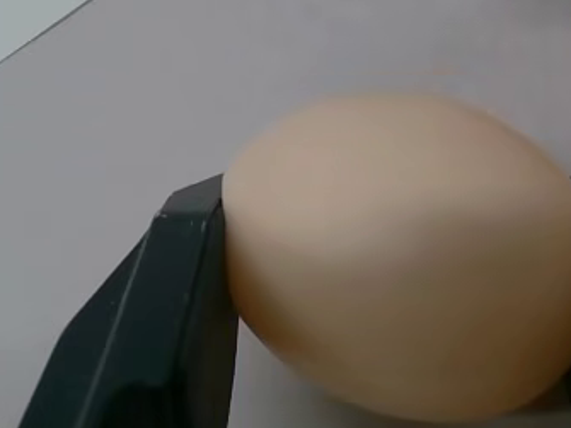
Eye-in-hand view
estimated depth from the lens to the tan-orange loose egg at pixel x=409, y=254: 71 mm
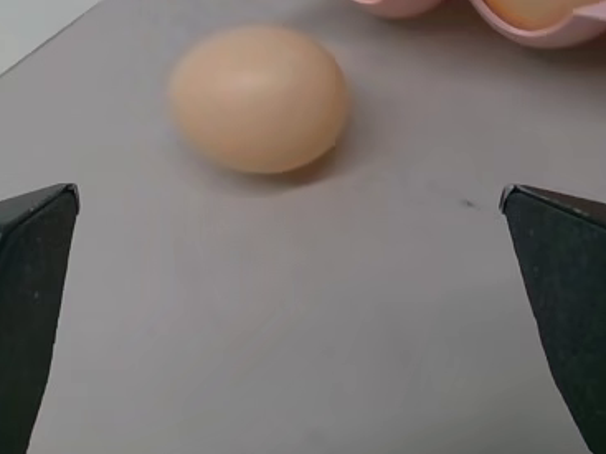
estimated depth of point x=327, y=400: 145 mm
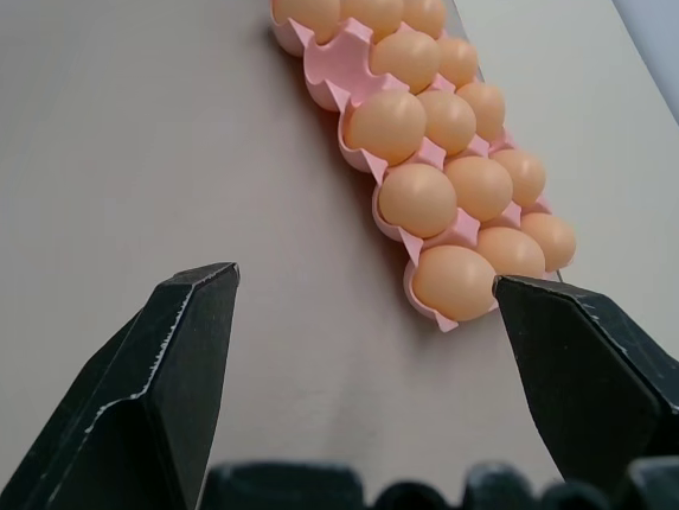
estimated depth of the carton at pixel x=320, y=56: 283 mm
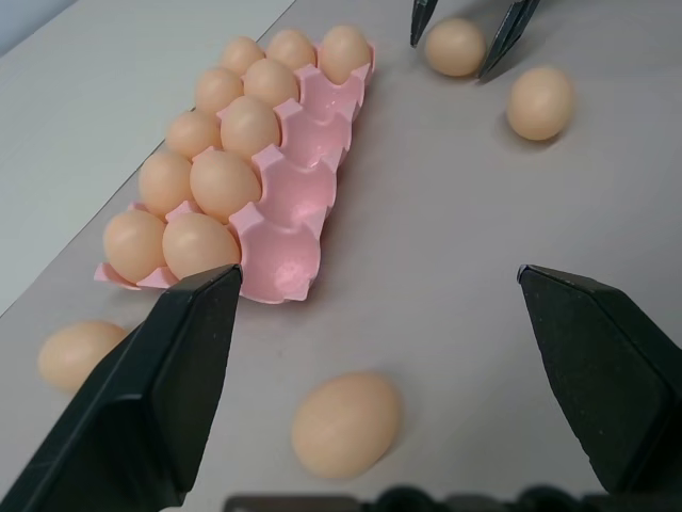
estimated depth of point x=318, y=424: 160 mm
